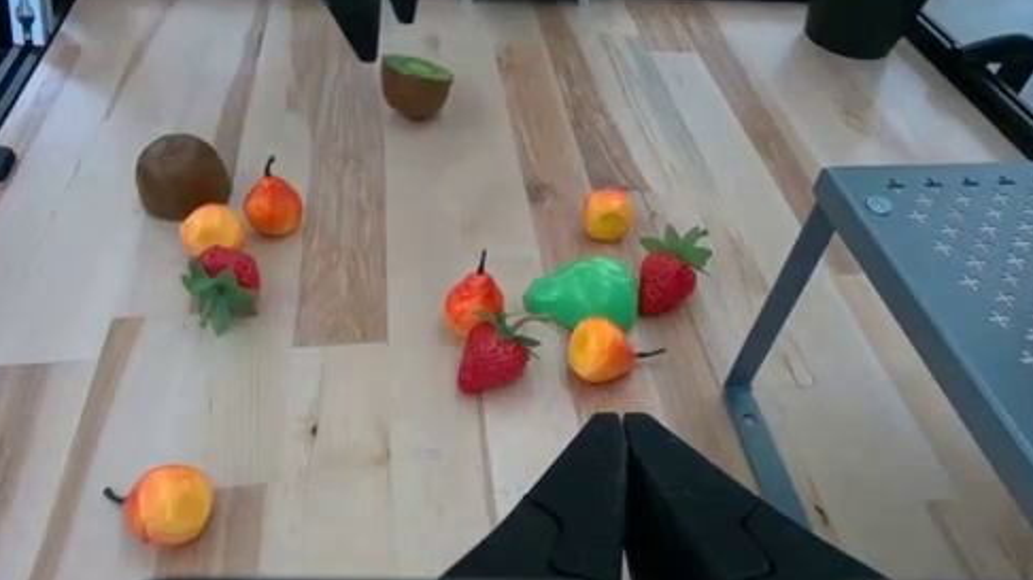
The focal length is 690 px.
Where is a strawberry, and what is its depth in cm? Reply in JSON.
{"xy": [676, 258], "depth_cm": 37.6}
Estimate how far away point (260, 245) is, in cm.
38.4
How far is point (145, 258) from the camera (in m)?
0.37
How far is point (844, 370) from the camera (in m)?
0.37
